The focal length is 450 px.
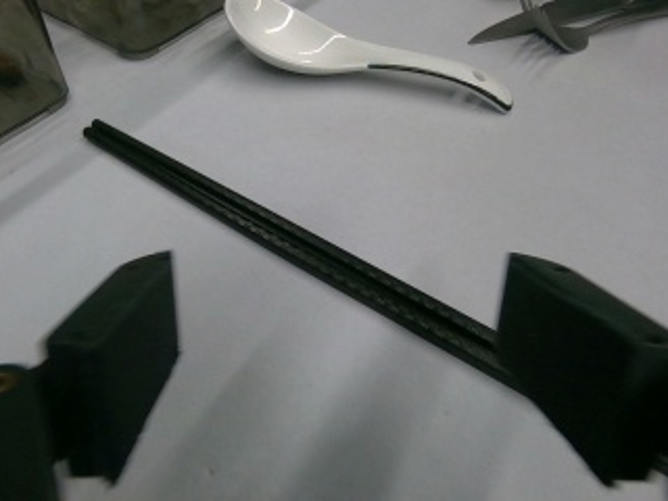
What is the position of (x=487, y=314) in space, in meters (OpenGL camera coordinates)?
(0.050, -0.021, -0.152)

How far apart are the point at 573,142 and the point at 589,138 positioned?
10 millimetres

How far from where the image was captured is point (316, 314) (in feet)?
0.466

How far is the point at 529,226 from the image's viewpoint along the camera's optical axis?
17.7cm

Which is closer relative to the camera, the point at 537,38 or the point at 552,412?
the point at 552,412

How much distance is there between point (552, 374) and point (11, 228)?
159 millimetres

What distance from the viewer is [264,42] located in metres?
0.193

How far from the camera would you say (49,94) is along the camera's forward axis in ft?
0.554

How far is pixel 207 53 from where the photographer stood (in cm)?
20.9

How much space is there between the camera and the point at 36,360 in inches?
4.68

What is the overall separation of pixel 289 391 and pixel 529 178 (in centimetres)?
13.2

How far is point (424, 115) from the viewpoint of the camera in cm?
20.5

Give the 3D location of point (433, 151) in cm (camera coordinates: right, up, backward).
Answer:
(4.1, 4.1, -19.3)

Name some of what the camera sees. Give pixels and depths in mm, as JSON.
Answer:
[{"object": "black chopsticks", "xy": [274, 224], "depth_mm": 156}]

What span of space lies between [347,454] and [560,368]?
0.064m

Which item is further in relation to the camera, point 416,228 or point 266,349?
point 416,228

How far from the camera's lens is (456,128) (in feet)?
0.668

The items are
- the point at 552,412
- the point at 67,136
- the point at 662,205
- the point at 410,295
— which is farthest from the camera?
the point at 662,205
